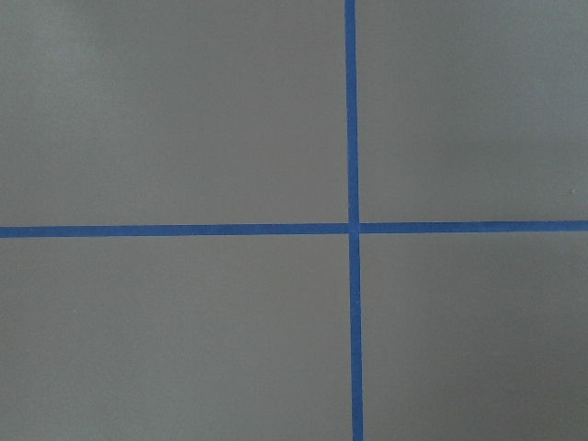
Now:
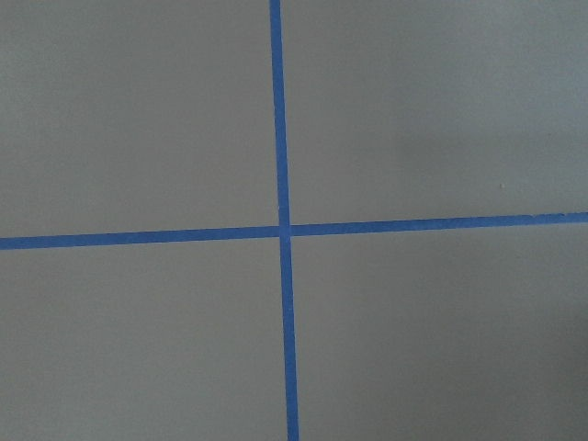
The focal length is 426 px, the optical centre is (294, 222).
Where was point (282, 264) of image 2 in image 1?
[350, 260]
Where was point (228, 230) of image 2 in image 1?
[300, 226]
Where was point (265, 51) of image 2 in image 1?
[340, 55]
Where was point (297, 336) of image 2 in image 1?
[362, 330]
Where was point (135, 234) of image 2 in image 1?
[214, 227]
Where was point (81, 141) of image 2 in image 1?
[167, 138]
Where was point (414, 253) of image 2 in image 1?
[481, 254]
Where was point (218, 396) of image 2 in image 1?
[286, 382]
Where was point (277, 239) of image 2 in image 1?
[347, 236]
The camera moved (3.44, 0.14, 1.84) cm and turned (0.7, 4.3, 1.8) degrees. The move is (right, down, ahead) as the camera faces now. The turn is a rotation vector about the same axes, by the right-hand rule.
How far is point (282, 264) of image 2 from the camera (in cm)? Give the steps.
Same point in image 1: (350, 260)
Lens distortion: small
With the camera's turn undone = (350, 260) rotated by (-0.7, -4.3, -1.8) degrees = (319, 264)
Disparity in x = 319 - 282 = 37 px
Pixels from centre = 319 - 294 = 25 px
Depth = (focal length · move right - pixels from centre · move ahead) / disparity = (426 · 3.44 - 25 · 1.84) / 37 = (1465.44 - 46) / 37 = 1419.44 / 37 = 38.4 cm
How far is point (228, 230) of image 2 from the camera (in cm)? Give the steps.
Same point in image 1: (300, 226)
Lens distortion: small
With the camera's turn undone = (300, 226) rotated by (-0.7, -4.3, -1.8) degrees = (268, 232)
Disparity in x = 268 - 228 = 40 px
Pixels from centre = 268 - 294 = -26 px
Depth = (focal length · move right - pixels from centre · move ahead) / disparity = (426 · 3.44 - (-26) · 1.84) / 40 = (1465.44 - (-47.84)) / 40 = 1513.28 / 40 = 37.8 cm
